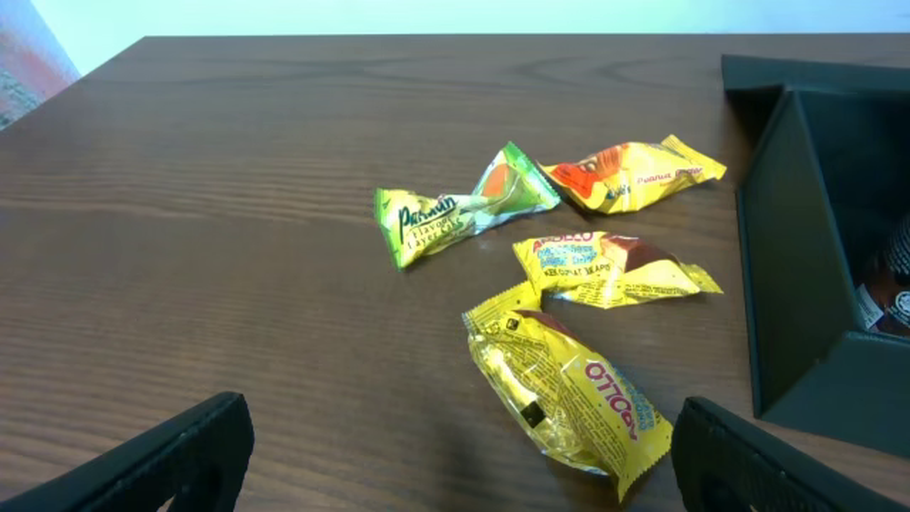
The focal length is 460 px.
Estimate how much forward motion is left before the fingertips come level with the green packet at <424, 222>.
0.202 metres
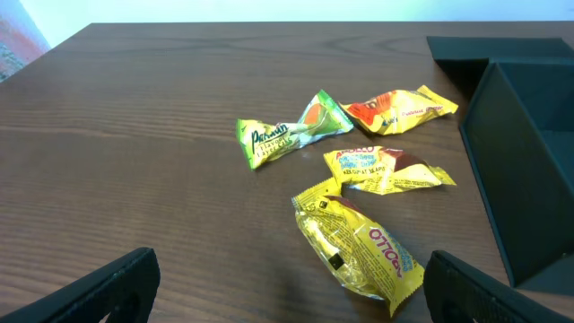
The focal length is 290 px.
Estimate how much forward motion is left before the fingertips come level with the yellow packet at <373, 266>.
0.077 metres
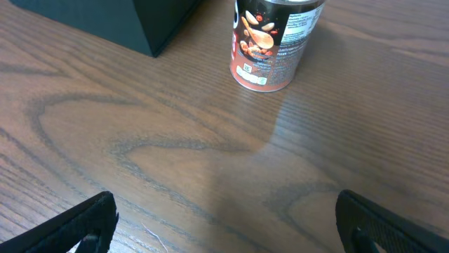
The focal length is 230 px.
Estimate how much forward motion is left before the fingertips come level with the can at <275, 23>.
0.098 metres
